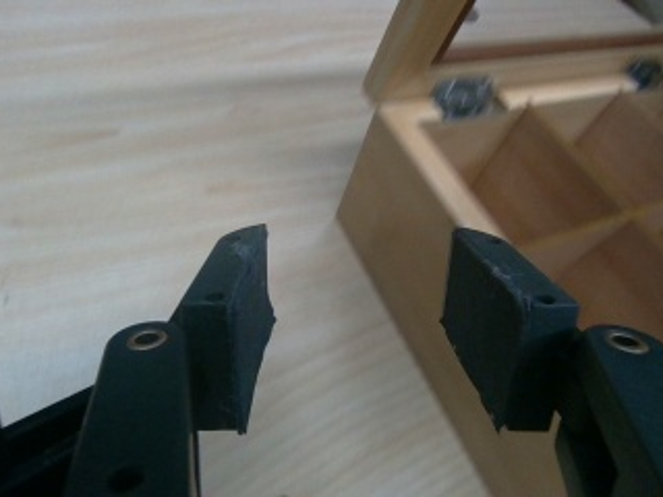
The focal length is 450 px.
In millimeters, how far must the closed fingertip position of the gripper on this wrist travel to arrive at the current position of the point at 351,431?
97

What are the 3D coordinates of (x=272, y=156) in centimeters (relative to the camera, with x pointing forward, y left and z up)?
(26.1, 3.4, 5.4)

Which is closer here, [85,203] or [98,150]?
[85,203]

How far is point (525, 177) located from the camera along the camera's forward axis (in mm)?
223

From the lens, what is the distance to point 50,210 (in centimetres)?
20.9

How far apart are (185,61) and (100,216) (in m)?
0.136

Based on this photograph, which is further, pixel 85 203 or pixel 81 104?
pixel 81 104

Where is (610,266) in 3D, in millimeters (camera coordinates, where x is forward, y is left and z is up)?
(198, -121, -8)

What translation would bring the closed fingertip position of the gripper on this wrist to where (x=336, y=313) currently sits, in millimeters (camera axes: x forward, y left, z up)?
(99, 4, -23)

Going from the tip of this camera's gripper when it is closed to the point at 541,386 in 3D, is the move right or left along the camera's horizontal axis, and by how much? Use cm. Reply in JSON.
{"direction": "right", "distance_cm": 3.1}

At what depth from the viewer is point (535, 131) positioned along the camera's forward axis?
21.3 cm

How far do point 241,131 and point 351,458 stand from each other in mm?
188

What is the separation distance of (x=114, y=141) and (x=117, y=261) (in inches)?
3.09

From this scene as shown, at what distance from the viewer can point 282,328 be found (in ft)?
0.663

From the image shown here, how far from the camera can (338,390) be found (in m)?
0.192

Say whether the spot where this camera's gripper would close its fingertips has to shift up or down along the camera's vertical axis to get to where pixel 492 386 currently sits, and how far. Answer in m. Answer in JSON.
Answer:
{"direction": "down", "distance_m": 0.018}

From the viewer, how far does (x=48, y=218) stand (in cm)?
20.7

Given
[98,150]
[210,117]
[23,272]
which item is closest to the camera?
[23,272]

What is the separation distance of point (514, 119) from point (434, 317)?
10.6 centimetres

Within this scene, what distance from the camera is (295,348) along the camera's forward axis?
0.198 m

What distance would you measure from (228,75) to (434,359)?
221mm

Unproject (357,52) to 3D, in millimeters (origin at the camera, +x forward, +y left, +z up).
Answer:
(343, -20, 149)

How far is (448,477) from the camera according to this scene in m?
0.182

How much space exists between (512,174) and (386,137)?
3.16 inches

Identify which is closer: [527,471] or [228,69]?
[527,471]

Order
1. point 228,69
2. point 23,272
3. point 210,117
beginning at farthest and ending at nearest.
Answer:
1. point 228,69
2. point 210,117
3. point 23,272

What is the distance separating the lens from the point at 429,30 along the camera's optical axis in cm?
16.6
